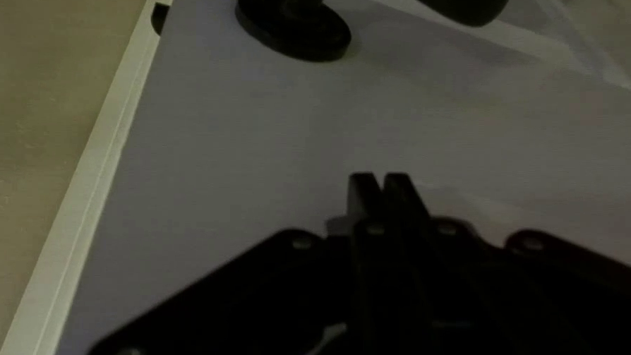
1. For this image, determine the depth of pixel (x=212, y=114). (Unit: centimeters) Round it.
21 centimeters
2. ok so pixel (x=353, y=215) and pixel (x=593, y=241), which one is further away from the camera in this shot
pixel (x=593, y=241)
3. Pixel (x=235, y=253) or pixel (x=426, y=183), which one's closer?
pixel (x=235, y=253)
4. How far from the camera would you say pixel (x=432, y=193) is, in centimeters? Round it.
22 centimeters
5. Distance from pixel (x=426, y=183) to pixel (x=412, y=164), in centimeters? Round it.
1 centimeter
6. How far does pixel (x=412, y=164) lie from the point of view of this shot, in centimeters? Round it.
23 centimeters
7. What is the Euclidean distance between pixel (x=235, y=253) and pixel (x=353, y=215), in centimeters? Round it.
4 centimeters
